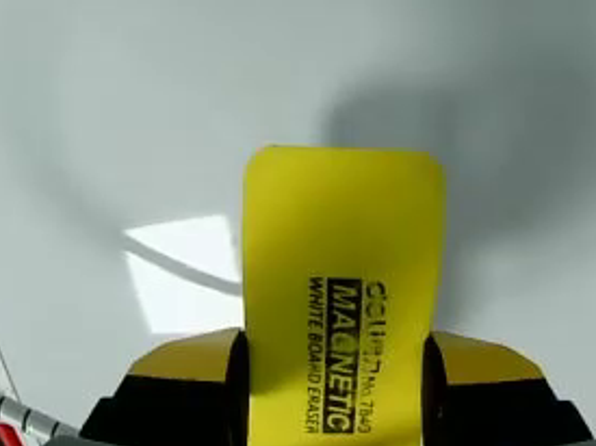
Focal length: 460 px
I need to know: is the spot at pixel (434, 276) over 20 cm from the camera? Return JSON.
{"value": false}
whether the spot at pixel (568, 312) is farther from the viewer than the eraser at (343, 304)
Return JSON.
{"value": true}
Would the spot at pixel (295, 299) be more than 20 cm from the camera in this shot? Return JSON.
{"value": false}
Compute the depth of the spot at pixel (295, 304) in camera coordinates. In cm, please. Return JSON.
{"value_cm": 10.9}
